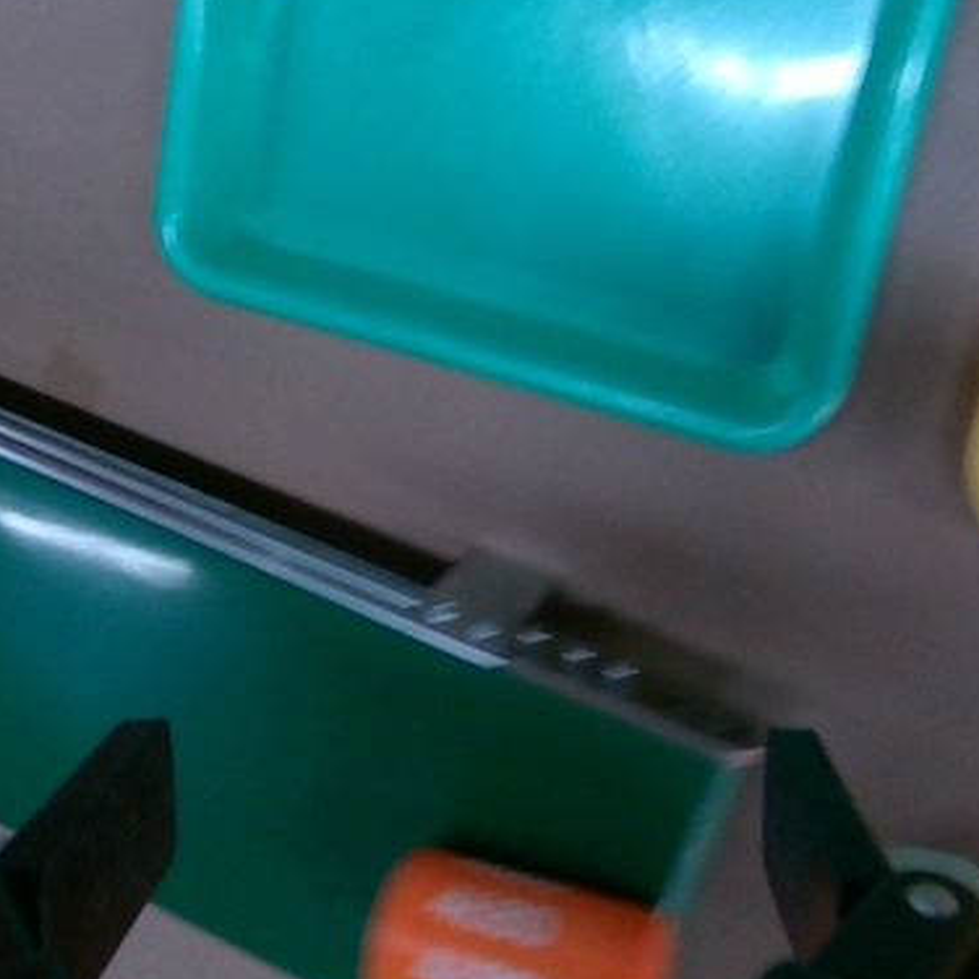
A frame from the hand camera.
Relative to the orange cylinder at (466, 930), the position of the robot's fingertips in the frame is higher.
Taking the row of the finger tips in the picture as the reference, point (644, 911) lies below it.
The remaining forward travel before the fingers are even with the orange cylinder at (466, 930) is 0.13 m.
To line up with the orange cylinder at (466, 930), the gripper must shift left.
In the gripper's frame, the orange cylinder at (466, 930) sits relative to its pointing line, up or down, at 0.12 m down.
